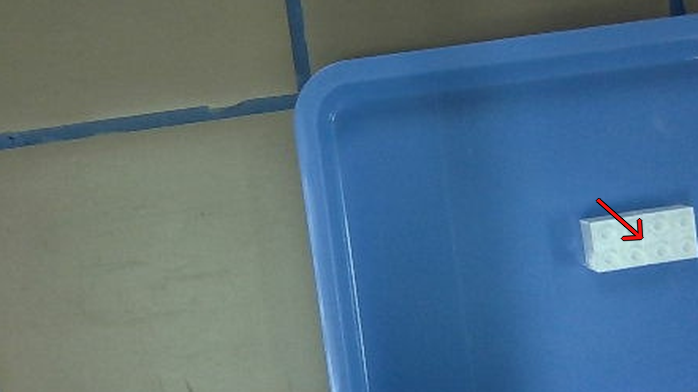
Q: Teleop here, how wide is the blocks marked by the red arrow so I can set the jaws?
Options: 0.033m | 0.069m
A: 0.033m
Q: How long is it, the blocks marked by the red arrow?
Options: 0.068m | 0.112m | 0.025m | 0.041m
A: 0.068m
